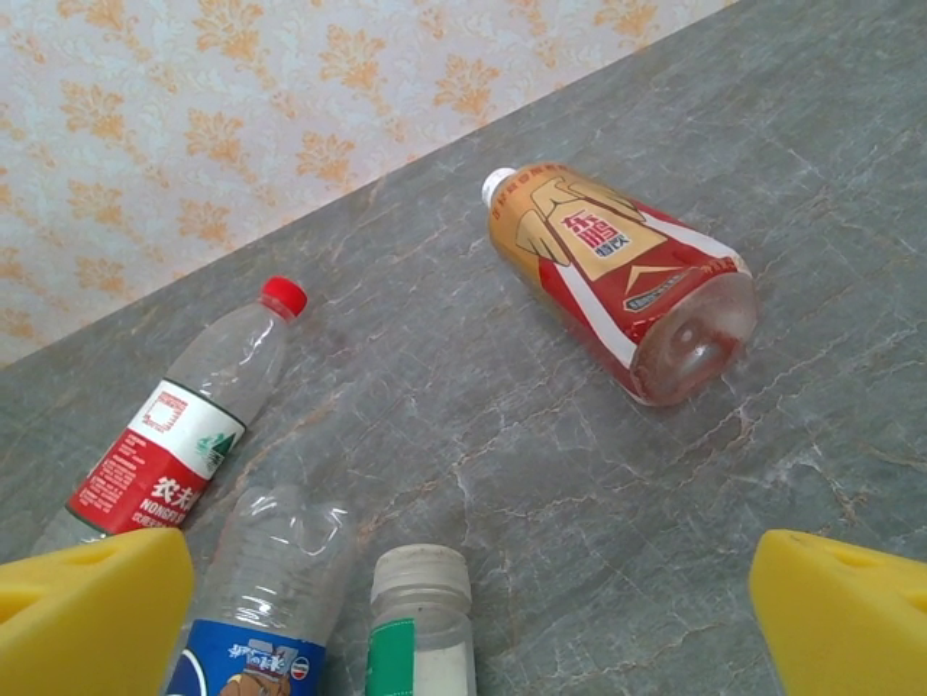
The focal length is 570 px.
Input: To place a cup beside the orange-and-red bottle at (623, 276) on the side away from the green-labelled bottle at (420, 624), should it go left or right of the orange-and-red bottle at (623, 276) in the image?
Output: right
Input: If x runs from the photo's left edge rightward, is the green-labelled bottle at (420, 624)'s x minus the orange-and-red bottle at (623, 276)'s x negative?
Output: yes
